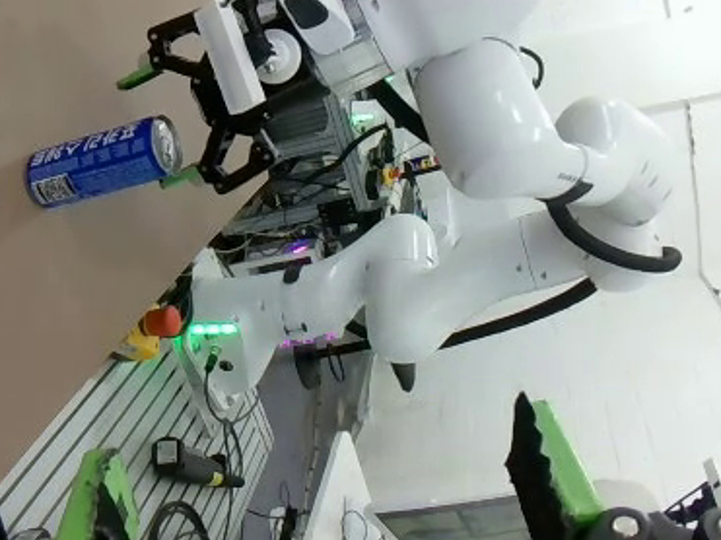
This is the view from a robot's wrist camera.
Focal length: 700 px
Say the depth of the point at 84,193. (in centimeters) 55.5 cm.
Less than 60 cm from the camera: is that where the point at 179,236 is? Nope.
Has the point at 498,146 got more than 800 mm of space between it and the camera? Nope.
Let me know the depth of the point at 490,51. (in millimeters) 526 mm.
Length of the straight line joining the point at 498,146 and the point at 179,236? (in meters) 0.440 m.
